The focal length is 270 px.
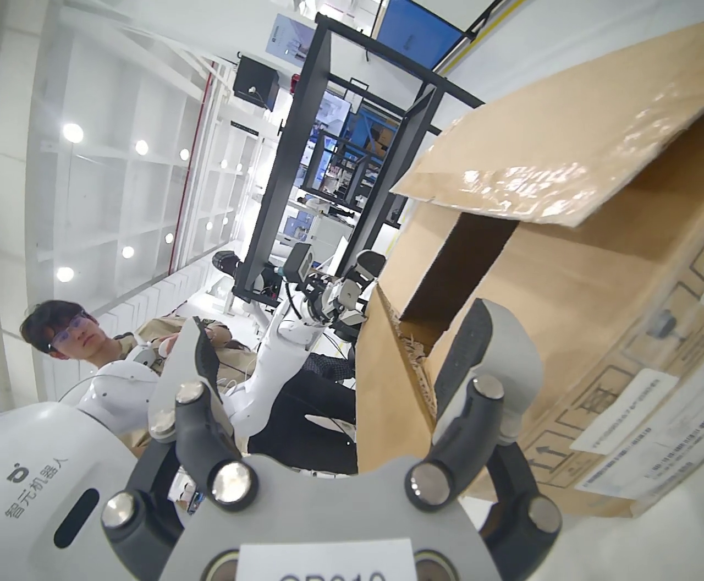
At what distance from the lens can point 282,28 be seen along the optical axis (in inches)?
117.70

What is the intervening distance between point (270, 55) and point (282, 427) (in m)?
4.16

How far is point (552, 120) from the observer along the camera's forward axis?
0.474ft

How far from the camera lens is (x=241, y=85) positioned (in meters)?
3.32

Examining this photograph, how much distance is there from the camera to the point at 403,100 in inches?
139.40

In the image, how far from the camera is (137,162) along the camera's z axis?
4.08m

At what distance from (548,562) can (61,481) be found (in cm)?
52.2

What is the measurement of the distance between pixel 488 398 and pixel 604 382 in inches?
3.16

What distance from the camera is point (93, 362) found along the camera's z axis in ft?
3.07

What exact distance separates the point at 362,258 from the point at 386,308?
0.434ft

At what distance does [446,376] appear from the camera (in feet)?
0.30

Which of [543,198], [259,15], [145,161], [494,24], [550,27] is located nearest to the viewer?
[543,198]

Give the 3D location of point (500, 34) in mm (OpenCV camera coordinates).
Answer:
(1449, -2341, 2167)

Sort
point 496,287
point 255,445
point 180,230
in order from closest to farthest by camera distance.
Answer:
point 496,287
point 255,445
point 180,230

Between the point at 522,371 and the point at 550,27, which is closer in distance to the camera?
the point at 522,371

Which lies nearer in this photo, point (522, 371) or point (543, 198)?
point (522, 371)

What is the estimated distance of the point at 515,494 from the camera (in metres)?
0.07

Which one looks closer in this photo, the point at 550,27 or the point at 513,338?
the point at 513,338

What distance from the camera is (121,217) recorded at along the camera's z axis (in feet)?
13.86

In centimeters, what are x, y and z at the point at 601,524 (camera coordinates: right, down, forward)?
(20.7, 18.3, 18.6)

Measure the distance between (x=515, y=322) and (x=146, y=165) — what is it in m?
5.73

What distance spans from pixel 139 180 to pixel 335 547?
570.6 centimetres

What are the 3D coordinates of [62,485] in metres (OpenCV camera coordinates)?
(-0.330, 0.229, 0.289)
